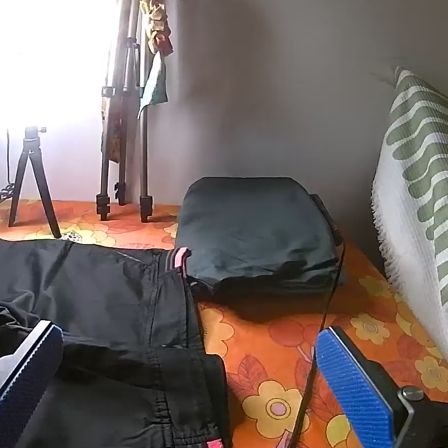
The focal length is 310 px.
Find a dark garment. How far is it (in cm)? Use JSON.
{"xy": [258, 235], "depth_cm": 43.6}
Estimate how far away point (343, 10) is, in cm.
44.6
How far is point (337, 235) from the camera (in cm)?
42.5
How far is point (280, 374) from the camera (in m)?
0.292
